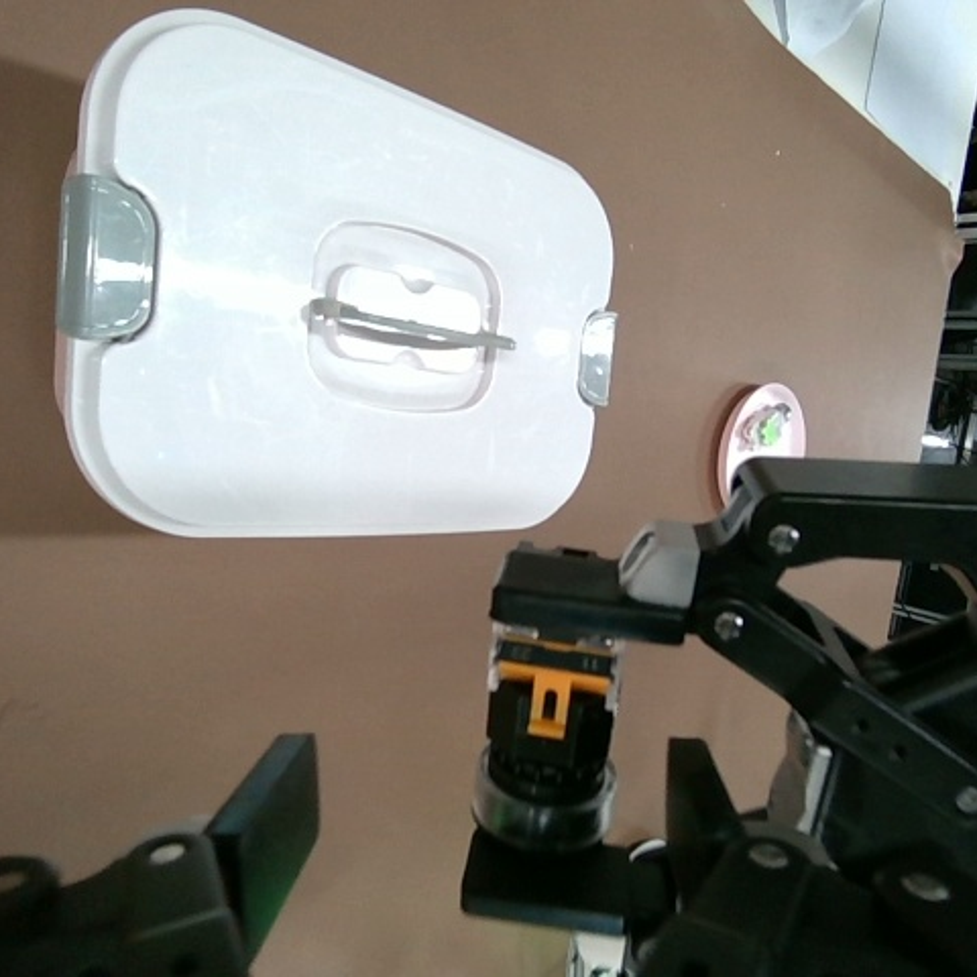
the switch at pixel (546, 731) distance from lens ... 18.0cm.
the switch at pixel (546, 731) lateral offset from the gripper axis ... Right: 1.2cm.
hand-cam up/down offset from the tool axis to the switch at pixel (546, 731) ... Up: 0.7cm.
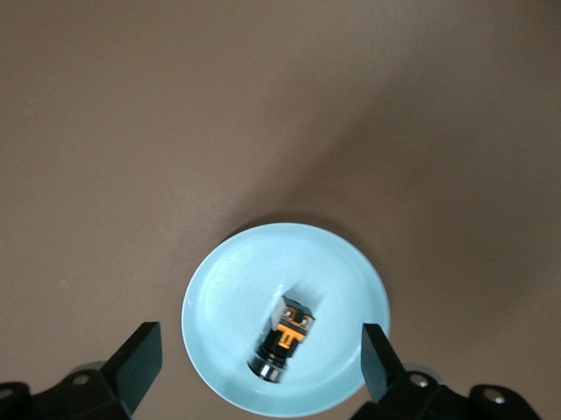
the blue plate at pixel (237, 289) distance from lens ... 30.7cm.
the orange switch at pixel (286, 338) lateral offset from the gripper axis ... Right: 1.3cm.
